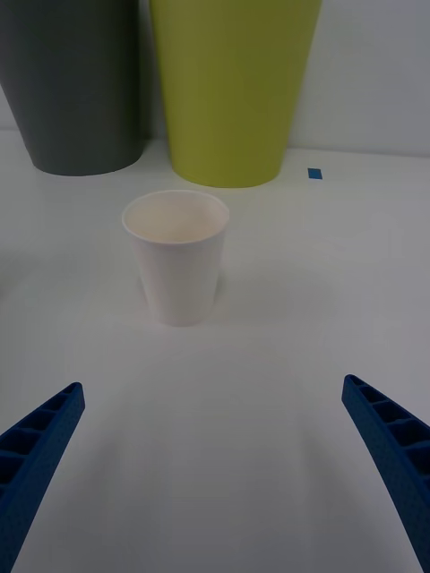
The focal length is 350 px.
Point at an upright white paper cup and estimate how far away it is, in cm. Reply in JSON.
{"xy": [176, 255], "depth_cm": 21.2}
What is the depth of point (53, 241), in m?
0.350
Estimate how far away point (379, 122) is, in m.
0.542
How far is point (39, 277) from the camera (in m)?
0.307
